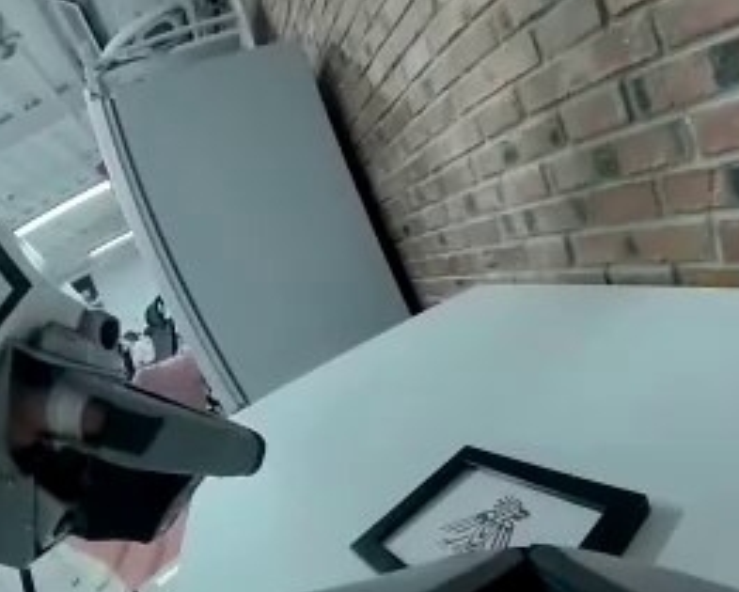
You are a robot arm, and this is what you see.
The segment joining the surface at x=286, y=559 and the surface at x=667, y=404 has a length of 30.8 centimeters.
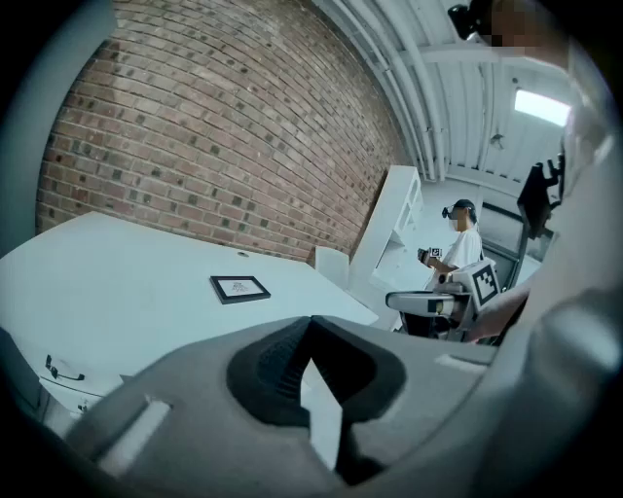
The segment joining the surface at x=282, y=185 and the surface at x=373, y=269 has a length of 100.2 centimeters.
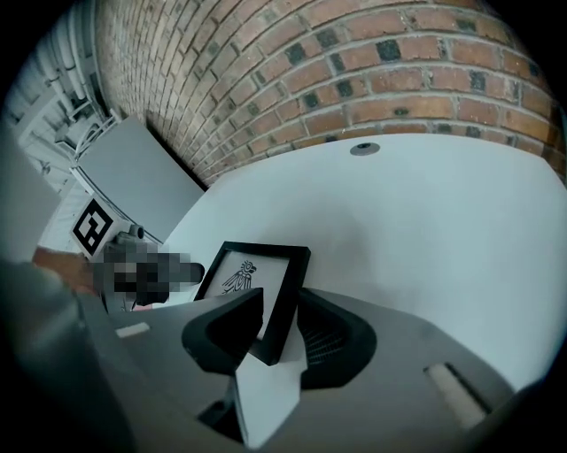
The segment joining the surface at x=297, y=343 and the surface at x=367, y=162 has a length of 26.3 centimeters.
